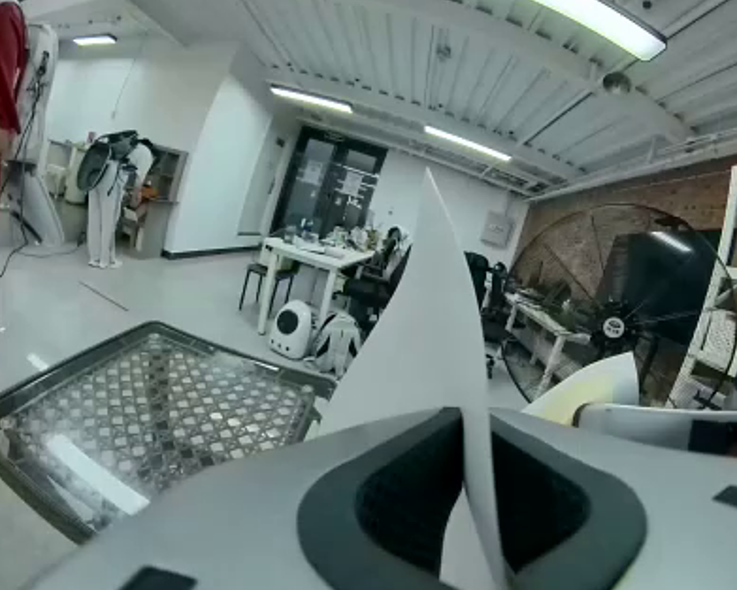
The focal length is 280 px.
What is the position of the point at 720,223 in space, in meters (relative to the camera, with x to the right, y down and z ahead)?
(2.451, -0.468, 0.981)

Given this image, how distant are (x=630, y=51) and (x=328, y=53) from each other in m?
3.28

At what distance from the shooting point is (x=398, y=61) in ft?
8.43

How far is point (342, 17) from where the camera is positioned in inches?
83.23

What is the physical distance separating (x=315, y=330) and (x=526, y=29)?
2.87 m

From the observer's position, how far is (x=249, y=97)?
370.7cm

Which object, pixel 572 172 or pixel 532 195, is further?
pixel 532 195

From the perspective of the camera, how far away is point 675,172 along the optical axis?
56.86 inches

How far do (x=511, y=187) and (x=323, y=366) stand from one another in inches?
156.57

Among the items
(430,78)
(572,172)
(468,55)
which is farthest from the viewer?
(572,172)

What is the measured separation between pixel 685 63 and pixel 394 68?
2.91m

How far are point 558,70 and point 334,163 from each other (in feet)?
13.68

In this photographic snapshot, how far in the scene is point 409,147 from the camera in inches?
176.59

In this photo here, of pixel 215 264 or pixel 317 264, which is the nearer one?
pixel 317 264

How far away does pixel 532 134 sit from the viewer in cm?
282.5

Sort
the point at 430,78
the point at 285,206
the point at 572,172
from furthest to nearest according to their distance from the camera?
the point at 285,206 → the point at 572,172 → the point at 430,78

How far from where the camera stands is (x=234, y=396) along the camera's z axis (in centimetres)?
69.9

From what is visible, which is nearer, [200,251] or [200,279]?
[200,279]

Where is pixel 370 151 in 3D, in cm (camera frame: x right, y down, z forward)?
(-6.7, -254.3, 481.6)

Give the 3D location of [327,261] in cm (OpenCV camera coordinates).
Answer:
(-33.4, -26.6, 233.4)

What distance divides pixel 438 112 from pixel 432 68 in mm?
1021

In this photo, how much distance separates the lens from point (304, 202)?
5.32m

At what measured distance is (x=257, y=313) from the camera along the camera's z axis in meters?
2.89
